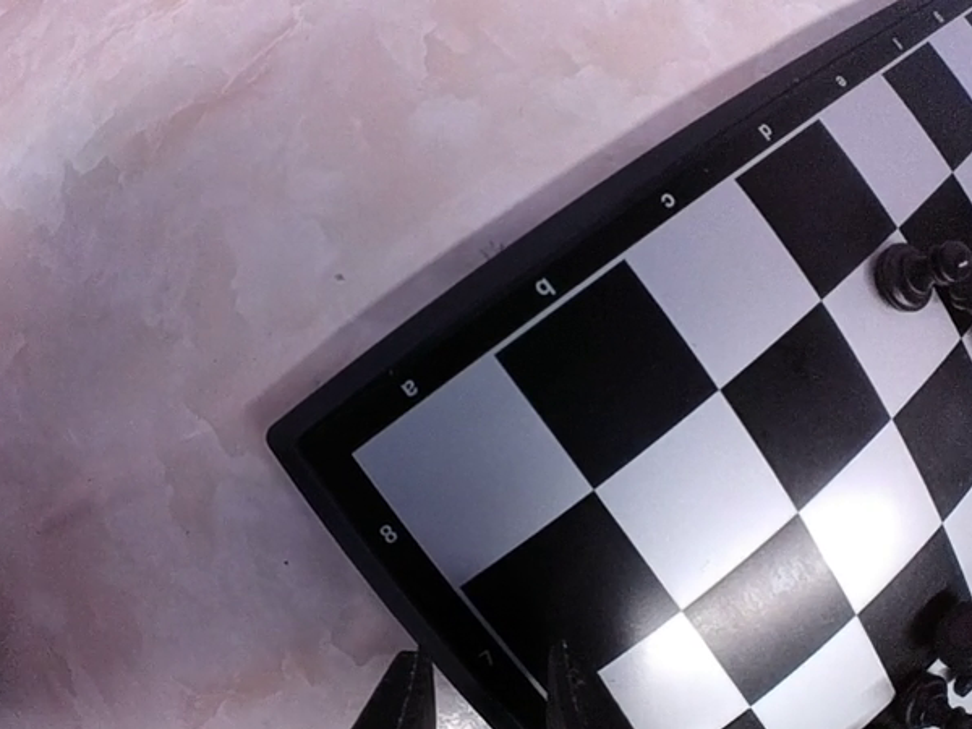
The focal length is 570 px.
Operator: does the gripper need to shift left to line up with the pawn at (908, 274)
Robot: No.
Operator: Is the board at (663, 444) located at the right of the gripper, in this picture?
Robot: Yes.
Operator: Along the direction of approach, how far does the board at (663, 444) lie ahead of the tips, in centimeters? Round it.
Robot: 3 cm.
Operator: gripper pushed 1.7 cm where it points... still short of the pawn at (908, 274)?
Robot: Yes.
